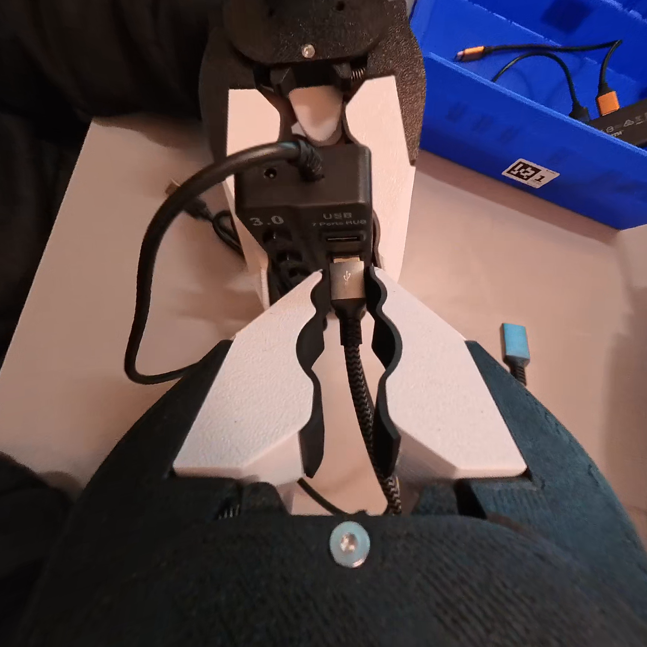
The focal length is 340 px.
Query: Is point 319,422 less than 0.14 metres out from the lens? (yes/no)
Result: Yes.
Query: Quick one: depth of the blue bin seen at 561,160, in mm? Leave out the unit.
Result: 264
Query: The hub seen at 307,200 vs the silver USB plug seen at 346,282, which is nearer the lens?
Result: hub
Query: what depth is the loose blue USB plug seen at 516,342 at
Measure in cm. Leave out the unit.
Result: 29.9
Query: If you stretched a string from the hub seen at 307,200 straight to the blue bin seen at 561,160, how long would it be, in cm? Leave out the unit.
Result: 27.4
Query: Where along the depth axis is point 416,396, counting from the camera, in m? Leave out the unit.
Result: 0.077
